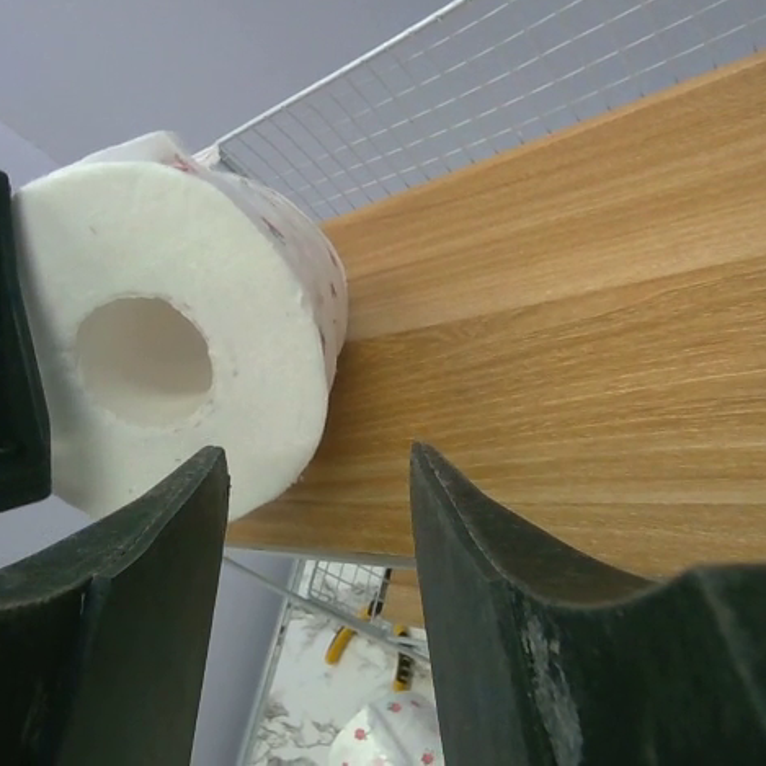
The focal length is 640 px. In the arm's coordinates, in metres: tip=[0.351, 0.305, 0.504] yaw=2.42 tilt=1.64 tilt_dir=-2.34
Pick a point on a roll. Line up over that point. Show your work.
Roll: pixel (187, 299)
Spot straight below the gripper: (477, 573)
Gap right in the image ≈ -0.023 m
Gap up in the image ≈ 0.050 m
Image right, in the arm's axes = (cos(yaw), sin(yaw)) = (cos(2.42), sin(2.42)) = (-0.751, 0.661)
Image up, in the arm's axes = (-sin(yaw), cos(yaw)) = (-0.661, -0.751)
Move = gap right × image right + gap up × image up = -0.023 × (-0.751, 0.661) + 0.050 × (-0.661, -0.751) = (-0.016, -0.053) m
New position = tip + move = (0.351, 0.305) + (-0.016, -0.053) = (0.335, 0.252) m
Distance to move = √((-0.016)² + (-0.053)²) = 0.055 m
Lined up to begin with (within 0.02 m)? 0.055 ≥ 0.02, so no
